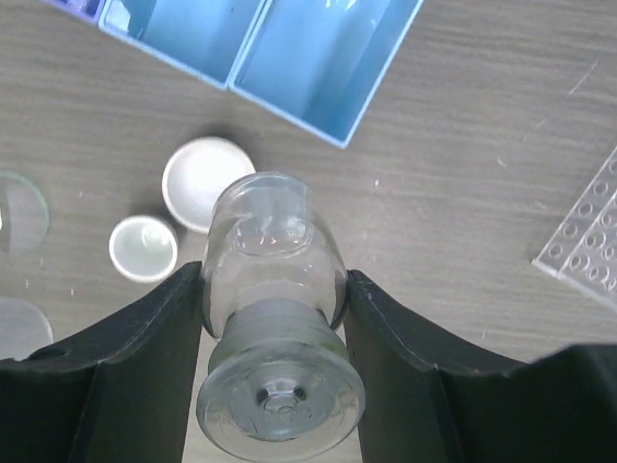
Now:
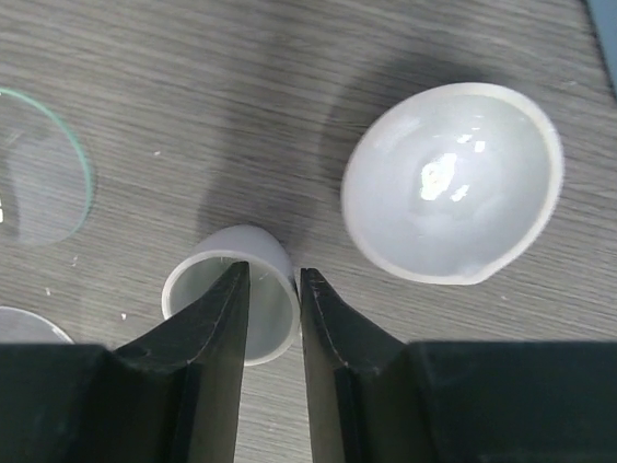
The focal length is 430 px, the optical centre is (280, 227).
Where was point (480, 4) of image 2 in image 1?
[212, 108]
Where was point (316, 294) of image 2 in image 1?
on the gripper
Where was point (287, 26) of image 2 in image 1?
[132, 128]
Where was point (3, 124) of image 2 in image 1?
[1, 190]
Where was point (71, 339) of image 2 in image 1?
[43, 313]
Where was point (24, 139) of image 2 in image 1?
[12, 197]
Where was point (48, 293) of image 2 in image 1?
[27, 284]
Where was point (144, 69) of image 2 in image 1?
[70, 155]
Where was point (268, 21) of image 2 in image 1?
[124, 126]
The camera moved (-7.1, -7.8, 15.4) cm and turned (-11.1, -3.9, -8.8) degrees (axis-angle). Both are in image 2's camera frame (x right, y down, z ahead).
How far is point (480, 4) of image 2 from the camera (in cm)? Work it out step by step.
Match in image 1: (212, 108)
Lens distortion: small
Without the rotation = (212, 108) rotated by (11.1, 3.9, 8.8) degrees = (265, 6)
Disparity in x = 265 - 480 = -215 px
Pixels from centre = 265 - 280 = -15 px
Depth = (focal length * move right - pixels from centre * move ahead) / disparity = (430 * (-7.1) - (-15) * 15.4) / (-215) = (-3053 - (-231)) / (-215) = -2822 / (-215) = 13.1 cm
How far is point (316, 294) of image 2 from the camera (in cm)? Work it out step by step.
Match in image 1: it moves with the camera, so can't triangulate
Estimated depth ≈ 11.4 cm
